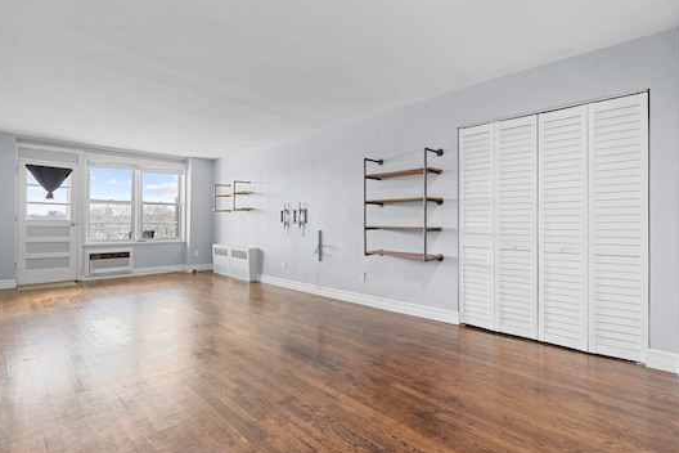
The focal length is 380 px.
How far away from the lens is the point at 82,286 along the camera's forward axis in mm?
6952

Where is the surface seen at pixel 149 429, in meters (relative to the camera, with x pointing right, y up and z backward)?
(-1.04, -1.12, -2.25)

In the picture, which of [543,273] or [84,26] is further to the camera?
[543,273]

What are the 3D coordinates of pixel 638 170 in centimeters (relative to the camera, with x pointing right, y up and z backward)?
(242, 45, -293)

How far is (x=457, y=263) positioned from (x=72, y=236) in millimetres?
6988

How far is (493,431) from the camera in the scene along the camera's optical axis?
6.91ft

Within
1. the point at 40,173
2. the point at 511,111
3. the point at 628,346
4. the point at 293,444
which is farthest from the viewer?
the point at 40,173

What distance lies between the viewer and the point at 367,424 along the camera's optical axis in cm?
222

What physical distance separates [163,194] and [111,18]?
632cm

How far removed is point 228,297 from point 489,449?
4560 millimetres

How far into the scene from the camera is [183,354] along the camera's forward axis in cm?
343

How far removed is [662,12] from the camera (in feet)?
8.19

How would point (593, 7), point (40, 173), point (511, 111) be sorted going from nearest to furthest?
point (593, 7), point (511, 111), point (40, 173)

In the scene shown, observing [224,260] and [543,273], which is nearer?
[543,273]

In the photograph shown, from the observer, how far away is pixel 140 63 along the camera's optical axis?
11.7 ft

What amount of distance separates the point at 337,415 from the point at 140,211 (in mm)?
7363

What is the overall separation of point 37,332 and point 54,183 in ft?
13.4

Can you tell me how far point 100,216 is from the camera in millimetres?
7799

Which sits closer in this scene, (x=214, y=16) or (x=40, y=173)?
(x=214, y=16)

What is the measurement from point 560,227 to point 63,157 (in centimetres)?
813

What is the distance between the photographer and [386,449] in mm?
1978

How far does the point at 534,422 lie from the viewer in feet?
7.15

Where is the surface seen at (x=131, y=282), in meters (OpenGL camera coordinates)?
(-3.78, -1.01, -7.32)
